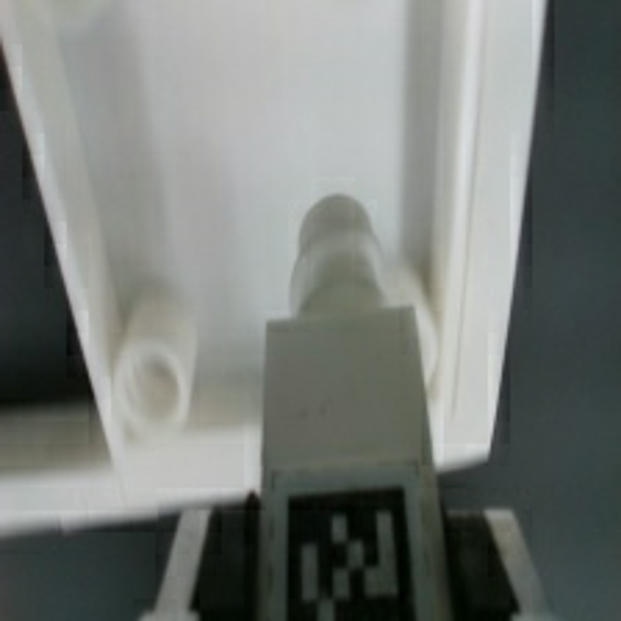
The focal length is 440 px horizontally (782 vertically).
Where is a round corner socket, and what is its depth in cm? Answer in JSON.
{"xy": [151, 389], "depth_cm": 21.0}
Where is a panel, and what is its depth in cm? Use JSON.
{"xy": [167, 167], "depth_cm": 19.5}
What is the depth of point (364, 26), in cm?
18.1
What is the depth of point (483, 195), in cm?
17.8
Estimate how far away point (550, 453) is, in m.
0.271
